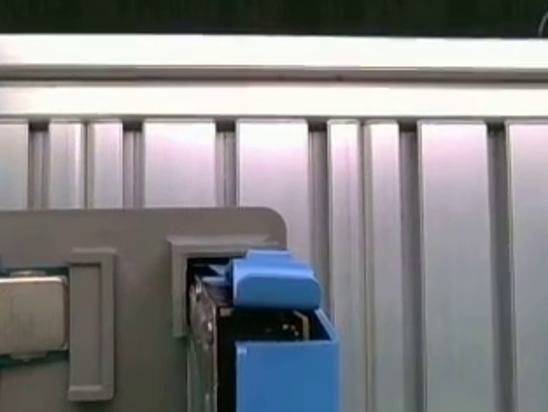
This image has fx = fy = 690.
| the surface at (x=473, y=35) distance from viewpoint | 117.7 centimetres |
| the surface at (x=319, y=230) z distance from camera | 29.9 centimetres |
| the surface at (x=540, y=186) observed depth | 31.2 centimetres |
